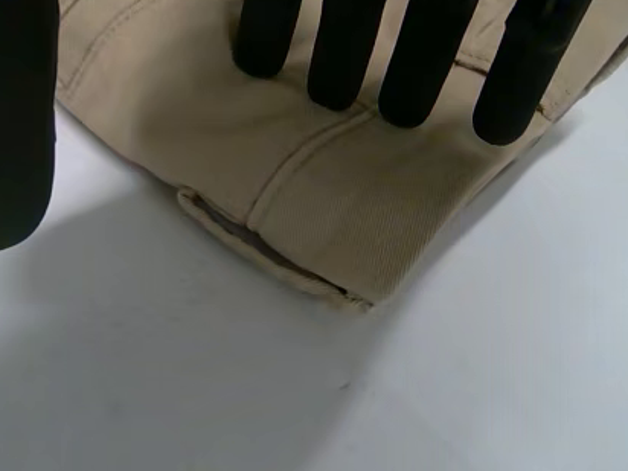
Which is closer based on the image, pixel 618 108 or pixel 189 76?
pixel 189 76

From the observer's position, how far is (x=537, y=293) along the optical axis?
0.213 m

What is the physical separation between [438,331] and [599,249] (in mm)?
108

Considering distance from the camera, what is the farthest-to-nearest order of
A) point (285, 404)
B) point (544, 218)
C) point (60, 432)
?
1. point (544, 218)
2. point (285, 404)
3. point (60, 432)

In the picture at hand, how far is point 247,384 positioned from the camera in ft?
0.463

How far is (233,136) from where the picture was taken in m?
0.157

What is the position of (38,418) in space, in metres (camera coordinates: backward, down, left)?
(-0.116, 0.036, 0.054)

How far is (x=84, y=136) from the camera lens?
0.165m

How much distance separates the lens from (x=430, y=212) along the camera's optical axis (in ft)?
0.509

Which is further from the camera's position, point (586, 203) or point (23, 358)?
point (586, 203)

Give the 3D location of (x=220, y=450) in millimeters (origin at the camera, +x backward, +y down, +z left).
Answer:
(-128, 46, 20)

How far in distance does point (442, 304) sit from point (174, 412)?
0.093 m

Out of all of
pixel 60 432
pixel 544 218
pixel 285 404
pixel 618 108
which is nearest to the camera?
pixel 60 432

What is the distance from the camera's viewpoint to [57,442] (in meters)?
0.115

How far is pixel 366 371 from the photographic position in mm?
159

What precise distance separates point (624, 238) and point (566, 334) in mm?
83

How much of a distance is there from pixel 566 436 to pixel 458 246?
6.7 cm

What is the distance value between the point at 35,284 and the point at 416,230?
3.63 inches

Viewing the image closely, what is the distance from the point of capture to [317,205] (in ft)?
0.500

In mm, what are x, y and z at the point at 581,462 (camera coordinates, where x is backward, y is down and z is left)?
(-173, 63, -74)

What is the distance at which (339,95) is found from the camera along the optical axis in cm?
15.4

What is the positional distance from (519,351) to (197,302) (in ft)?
0.335

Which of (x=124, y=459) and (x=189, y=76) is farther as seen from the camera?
(x=189, y=76)
